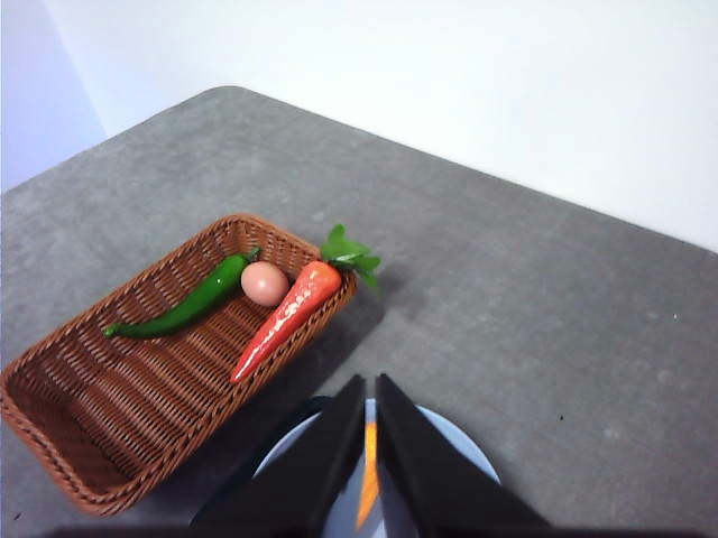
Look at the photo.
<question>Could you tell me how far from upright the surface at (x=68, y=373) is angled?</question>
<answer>roughly 22 deg</answer>
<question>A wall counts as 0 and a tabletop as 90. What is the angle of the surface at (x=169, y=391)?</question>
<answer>roughly 89 deg</answer>
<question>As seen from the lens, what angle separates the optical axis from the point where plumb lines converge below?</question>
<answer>roughly 46 deg</answer>
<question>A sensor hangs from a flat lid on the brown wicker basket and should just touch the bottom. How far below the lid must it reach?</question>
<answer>roughly 5.3 centimetres</answer>
